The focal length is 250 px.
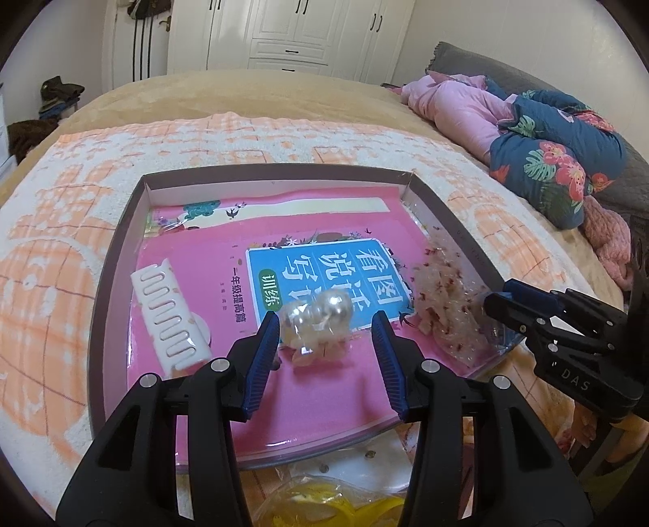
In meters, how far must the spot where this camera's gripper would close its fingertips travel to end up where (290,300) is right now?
0.045

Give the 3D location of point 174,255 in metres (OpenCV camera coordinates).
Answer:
(-0.118, -0.002, 0.173)

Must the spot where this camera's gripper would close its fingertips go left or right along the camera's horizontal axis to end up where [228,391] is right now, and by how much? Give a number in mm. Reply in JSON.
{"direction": "left", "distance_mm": 30}

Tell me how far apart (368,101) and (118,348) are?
40.13 inches

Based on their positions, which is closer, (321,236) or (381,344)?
(381,344)

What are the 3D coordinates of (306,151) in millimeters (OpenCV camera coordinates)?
(-25, -148, 326)

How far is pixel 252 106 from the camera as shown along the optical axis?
48.0 cm

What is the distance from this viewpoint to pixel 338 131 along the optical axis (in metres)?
0.426

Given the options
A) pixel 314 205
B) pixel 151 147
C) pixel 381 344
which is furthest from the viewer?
pixel 151 147

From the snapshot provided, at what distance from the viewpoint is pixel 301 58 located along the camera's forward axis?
184.2 centimetres

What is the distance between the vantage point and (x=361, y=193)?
0.900ft

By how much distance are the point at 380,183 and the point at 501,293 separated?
0.588 feet

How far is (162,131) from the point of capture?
32.0 centimetres

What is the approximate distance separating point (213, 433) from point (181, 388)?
2.9 cm

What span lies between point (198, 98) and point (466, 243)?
2.253 feet

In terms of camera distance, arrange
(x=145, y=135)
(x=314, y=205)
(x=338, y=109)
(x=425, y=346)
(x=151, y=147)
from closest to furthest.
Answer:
1. (x=425, y=346)
2. (x=314, y=205)
3. (x=151, y=147)
4. (x=145, y=135)
5. (x=338, y=109)

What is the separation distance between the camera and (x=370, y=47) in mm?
1874

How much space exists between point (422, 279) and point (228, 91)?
738 mm

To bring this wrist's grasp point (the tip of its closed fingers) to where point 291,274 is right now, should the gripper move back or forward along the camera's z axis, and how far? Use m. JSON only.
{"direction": "forward", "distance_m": 0.052}

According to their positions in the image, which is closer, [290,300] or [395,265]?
[290,300]

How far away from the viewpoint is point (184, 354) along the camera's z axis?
0.095 metres

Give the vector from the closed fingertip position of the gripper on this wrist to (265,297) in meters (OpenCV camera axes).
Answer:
(-0.040, -0.008, 0.036)

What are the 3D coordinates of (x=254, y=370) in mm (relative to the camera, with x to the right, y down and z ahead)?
(-24, 38, 76)

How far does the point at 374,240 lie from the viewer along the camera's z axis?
0.233m

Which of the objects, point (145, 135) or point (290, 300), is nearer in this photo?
point (290, 300)

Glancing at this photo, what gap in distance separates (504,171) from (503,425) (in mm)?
704

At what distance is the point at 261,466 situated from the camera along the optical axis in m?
0.072
